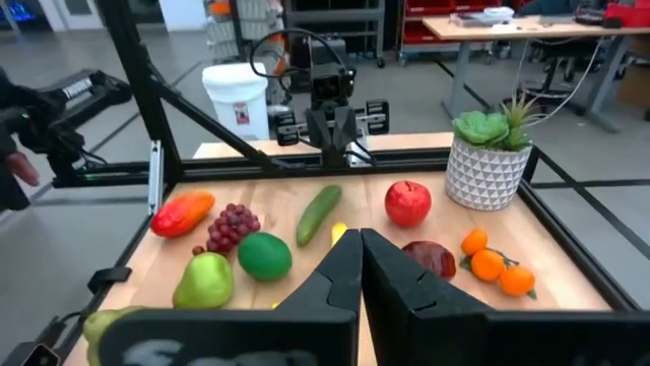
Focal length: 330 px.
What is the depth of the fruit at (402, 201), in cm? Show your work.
Actual size ~ 7.6 cm
Edges: (386, 193), (427, 214)
Apparent size = sqrt((427 - 386)**2 + (214 - 193)**2) = 46 px
Distance from the camera = focal length * actual size / apparent size = 330 * 7.6 / 46 = 54.5 cm
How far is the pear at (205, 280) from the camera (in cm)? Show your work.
Actual size ~ 7.0 cm
Edges: (180, 280), (233, 280)
Apparent size = 233 - 180 = 53 px
Distance from the camera = focal length * actual size / apparent size = 330 * 7.0 / 53 = 43.6 cm
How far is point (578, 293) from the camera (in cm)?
46.0
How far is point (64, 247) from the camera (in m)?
1.79
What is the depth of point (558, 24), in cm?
235.9
